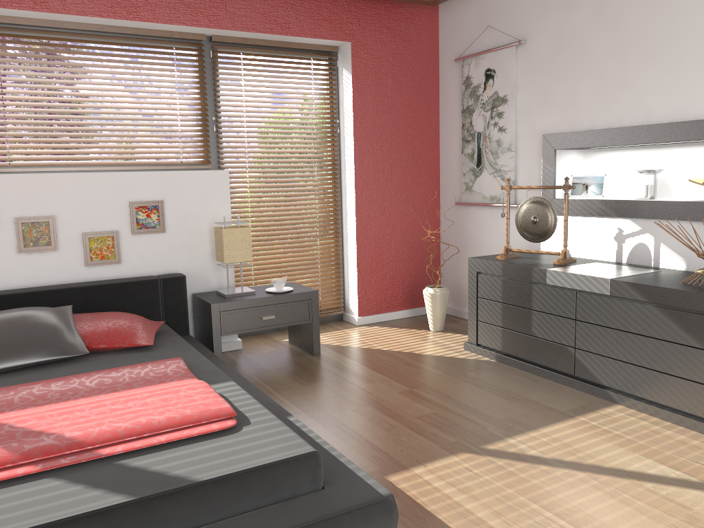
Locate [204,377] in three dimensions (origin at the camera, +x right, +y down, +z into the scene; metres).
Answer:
(-0.63, 0.48, 2.59)

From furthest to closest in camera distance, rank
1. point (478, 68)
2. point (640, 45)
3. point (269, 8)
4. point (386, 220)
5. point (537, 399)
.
point (386, 220) → point (478, 68) → point (269, 8) → point (640, 45) → point (537, 399)

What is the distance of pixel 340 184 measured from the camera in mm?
4736

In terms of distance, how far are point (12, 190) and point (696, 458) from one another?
3.58m

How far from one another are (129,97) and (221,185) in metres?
0.80

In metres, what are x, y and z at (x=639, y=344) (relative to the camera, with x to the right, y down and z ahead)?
(1.35, 0.38, 2.87)

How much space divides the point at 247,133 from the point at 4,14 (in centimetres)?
156

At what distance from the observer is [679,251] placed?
324 cm

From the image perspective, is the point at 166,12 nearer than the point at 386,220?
Yes

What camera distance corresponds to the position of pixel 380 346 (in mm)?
4091

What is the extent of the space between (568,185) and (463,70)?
153 cm

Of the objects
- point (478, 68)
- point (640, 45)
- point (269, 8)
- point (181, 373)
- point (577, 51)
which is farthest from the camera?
point (478, 68)

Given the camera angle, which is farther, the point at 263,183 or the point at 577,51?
the point at 263,183

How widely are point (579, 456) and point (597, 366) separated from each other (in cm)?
77

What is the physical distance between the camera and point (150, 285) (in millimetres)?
3618

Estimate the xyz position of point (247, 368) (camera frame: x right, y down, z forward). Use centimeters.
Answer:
(-63, 63, 369)

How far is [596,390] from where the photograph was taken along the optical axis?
3081mm

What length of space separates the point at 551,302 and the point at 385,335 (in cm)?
140

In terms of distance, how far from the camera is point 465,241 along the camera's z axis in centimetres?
475

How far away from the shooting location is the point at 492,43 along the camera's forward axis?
14.1 feet

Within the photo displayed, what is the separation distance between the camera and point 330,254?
185 inches

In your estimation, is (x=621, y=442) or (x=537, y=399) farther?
(x=537, y=399)

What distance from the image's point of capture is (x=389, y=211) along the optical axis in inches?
187
